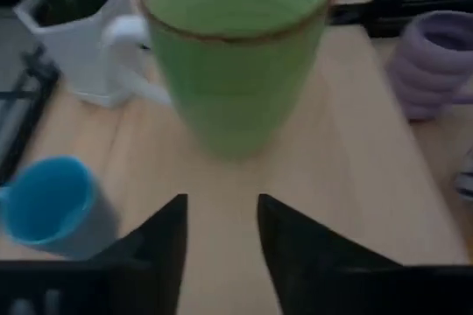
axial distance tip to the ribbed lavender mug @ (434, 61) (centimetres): 22.5
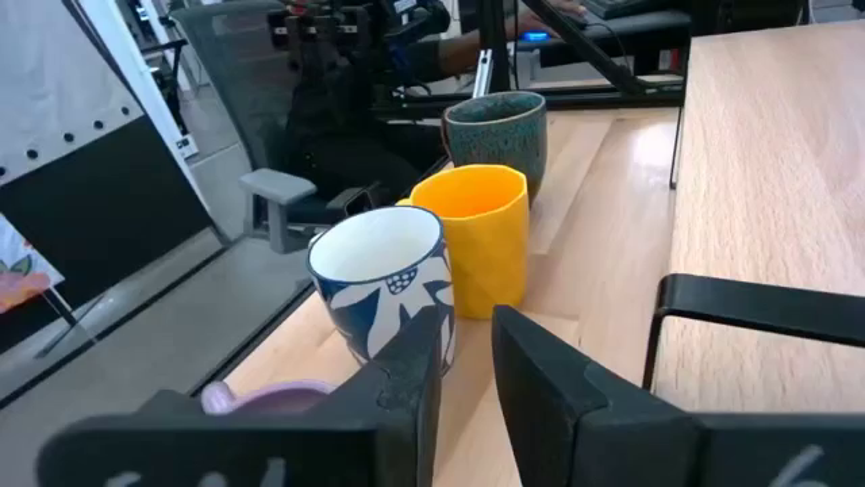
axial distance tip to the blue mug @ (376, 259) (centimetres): 16.1
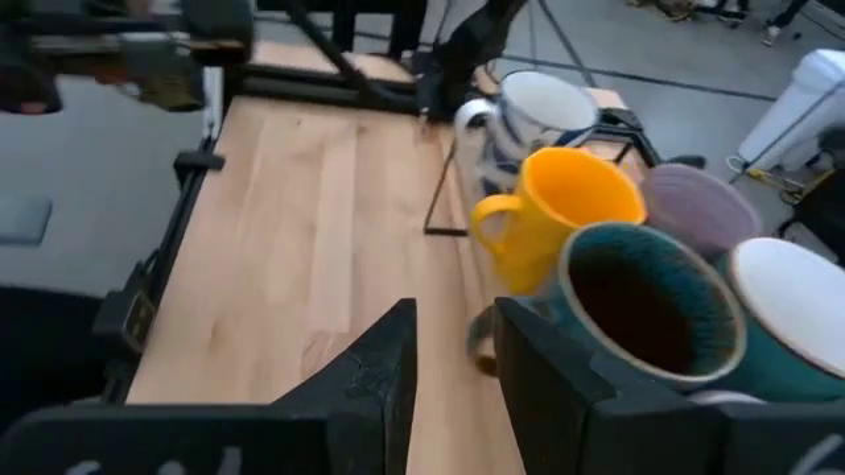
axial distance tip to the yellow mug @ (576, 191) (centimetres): 23.1
